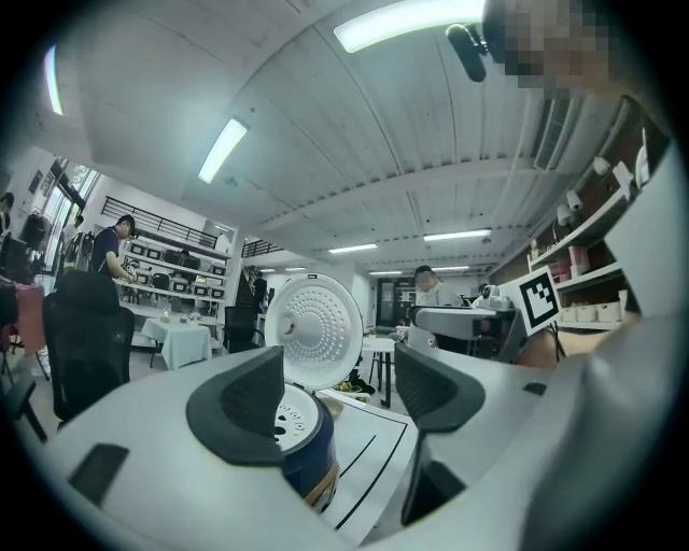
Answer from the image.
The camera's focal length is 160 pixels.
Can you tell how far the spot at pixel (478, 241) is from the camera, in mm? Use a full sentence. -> The depth of the spot at pixel (478, 241) is 3257 mm.
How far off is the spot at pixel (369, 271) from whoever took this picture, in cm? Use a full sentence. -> The estimated depth of the spot at pixel (369, 271) from the camera is 549.9 cm.
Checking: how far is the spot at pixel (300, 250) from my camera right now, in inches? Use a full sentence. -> The range from the camera to the spot at pixel (300, 250) is 181.0 in.
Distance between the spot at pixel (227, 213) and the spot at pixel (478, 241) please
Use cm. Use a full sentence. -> The distance separating the spot at pixel (227, 213) and the spot at pixel (478, 241) is roughly 576.1 cm.
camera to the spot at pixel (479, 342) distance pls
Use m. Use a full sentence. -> The spot at pixel (479, 342) lies at roughly 0.152 m from the camera.
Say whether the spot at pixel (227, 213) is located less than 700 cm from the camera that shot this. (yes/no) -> Yes
